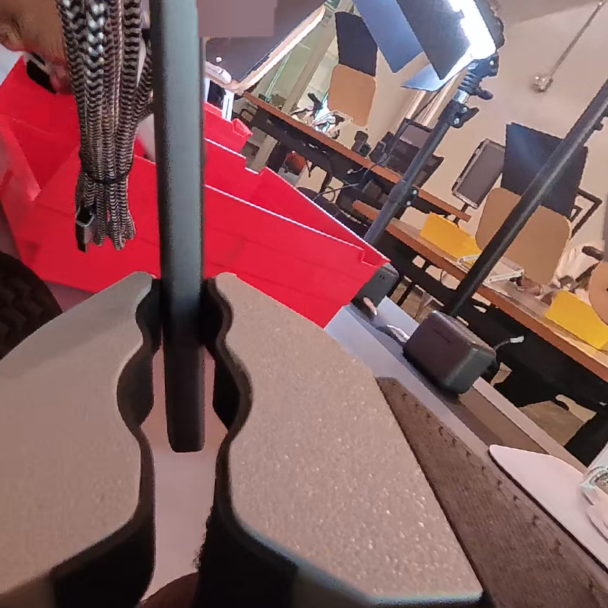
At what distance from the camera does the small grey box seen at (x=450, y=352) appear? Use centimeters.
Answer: 66.5
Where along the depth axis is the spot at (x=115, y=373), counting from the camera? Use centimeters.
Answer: 9.0
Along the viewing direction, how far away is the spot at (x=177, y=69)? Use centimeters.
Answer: 10.1
